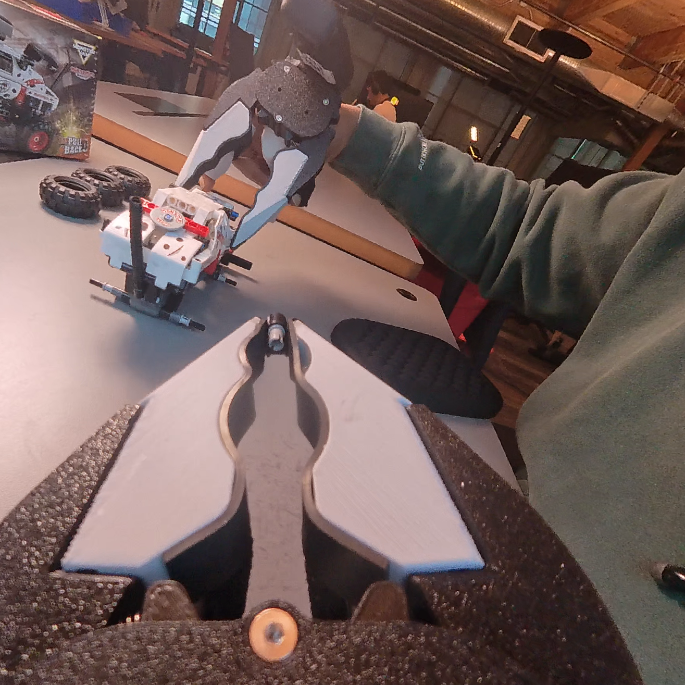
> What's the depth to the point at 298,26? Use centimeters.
30.7
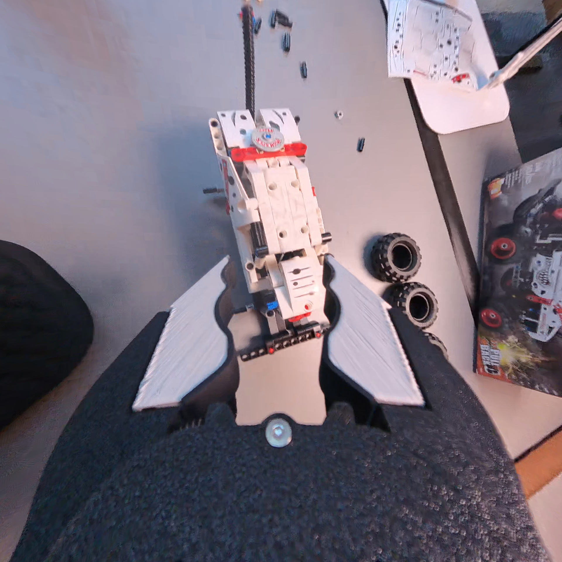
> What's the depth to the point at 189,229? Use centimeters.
22.4
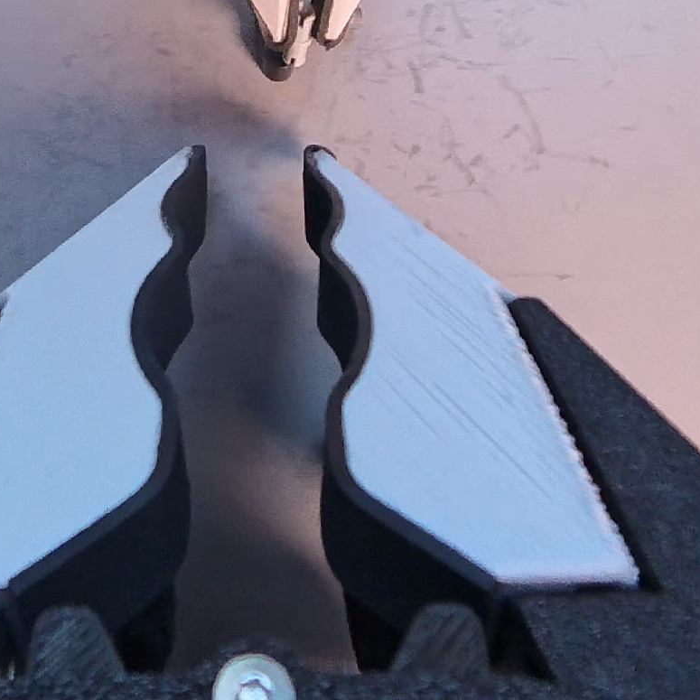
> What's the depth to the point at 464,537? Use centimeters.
7.2
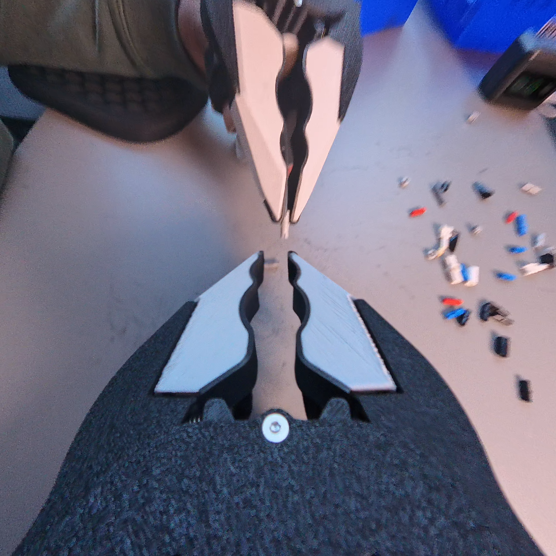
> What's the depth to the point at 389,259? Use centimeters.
21.0
